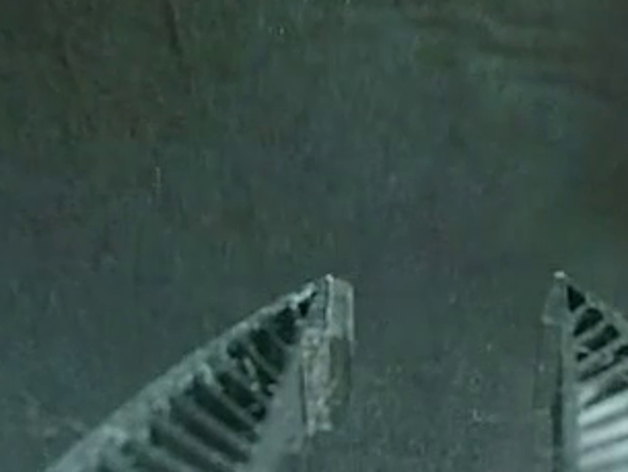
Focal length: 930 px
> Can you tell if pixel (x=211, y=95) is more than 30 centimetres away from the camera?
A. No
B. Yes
A
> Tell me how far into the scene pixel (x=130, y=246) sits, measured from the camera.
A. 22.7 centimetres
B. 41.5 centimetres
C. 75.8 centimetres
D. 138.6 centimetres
A
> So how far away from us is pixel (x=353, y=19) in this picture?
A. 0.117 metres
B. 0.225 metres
B
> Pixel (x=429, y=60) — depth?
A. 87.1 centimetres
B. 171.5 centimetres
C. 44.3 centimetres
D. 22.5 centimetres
D
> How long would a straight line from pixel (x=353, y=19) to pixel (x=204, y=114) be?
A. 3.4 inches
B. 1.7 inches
B
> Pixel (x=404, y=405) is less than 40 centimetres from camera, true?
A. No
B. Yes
B
